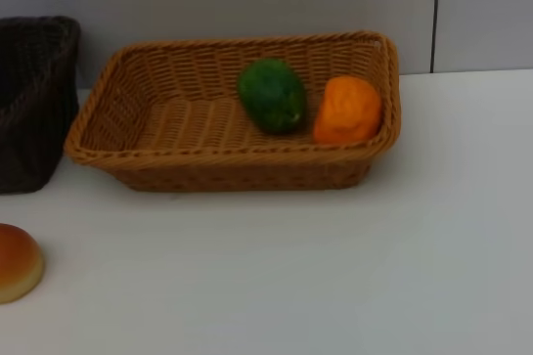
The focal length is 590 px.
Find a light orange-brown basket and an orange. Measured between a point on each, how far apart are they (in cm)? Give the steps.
Light orange-brown basket: pixel (162, 122), depth ≈ 66.6 cm
Orange: pixel (349, 114), depth ≈ 55.7 cm
Offset across the image ≈ 20.1 cm
Depth offset = 66.6 - 55.7 = 10.9 cm
Straight-line distance = √(offset across the image² + depth offset²) = √(20.1² + 10.9²) = 22.9 cm
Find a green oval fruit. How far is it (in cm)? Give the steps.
Location: (273, 97)
Opposite edges: (255, 61), (292, 130)
Span in the image = √((292 - 255)² + (130 - 61)²) = 78 px
Physical span ≈ 7.9 cm
Depth = focal length × physical span / span in the image = 590 × 7.9 / 78 = 59.8 cm
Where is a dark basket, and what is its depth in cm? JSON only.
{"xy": [36, 48], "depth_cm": 65.8}
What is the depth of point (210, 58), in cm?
65.9
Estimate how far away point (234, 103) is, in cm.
68.4
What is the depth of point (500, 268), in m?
0.50
